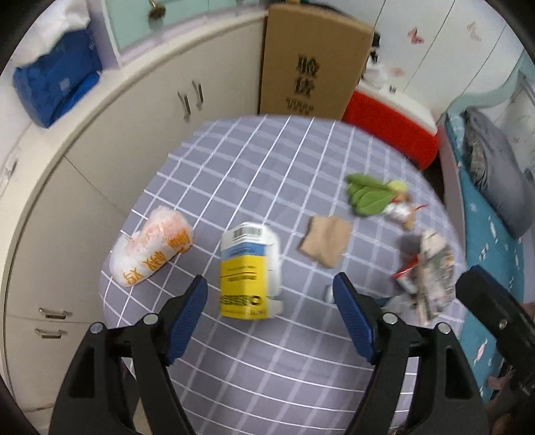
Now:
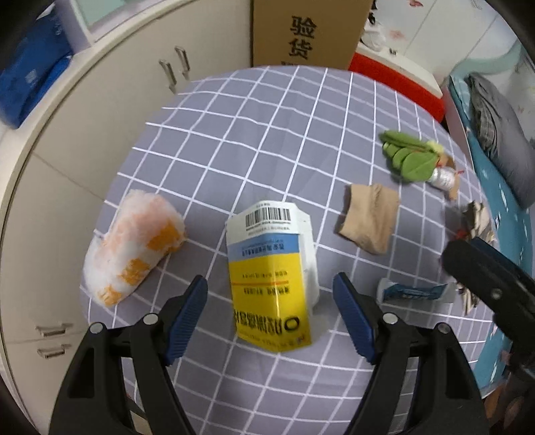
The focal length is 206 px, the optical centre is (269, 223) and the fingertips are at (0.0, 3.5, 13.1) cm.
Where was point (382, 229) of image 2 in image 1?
[332, 249]
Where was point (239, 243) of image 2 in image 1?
[228, 248]
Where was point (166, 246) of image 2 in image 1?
[179, 246]
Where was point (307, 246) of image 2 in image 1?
[274, 256]
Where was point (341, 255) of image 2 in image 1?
[300, 266]
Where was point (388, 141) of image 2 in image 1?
[353, 181]
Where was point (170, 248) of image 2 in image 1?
[181, 248]
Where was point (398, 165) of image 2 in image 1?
[355, 201]
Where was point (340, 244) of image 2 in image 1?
[301, 258]
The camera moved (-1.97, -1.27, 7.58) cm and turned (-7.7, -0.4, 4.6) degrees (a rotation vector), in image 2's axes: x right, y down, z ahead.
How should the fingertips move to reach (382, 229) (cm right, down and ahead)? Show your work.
Match in image 1: (332, 249)
Lens distortion: too large to triangulate
Estimated depth: about 16.0 cm
Right of the camera: about 9.8 cm
Down from the camera: about 0.5 cm
Offset = (right, down, depth) - fingertips = (9.8, 0.5, 16.0) - (0.0, 3.5, 13.1) = (9.8, -3.0, 2.9) cm
Between the fingers? no
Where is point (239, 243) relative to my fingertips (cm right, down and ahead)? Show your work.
Match in image 1: (228, 248)
Lens distortion: small
Without the rotation = (228, 248) rotated by (7.7, 0.4, -4.6) degrees = (231, 223)
Shift in y = 223 - 243 = -20 px
Pixels from centre = 223 - 223 = 0 px
Depth = (focal length * move down - pixels from centre * move ahead) / shift = (206 * (-1.27) - 0 * 7.58) / (-20) = (-261.62 - 0) / (-20) = -261.62 / (-20) = 13.1 cm
Right of the camera = (x - centre x) * depth / focal length = (239 - 269) * 13.1 / 206 = -1.9 cm
Down from the camera = (y - centre y) * depth / focal length = (243 - 223) * 13.1 / 206 = 1.3 cm
Offset = (right, down, depth) - fingertips = (-1.9, 1.3, 13.1) - (0.0, 3.5, 13.1) = (-1.9, -2.2, 0.0) cm
Between the fingers? no
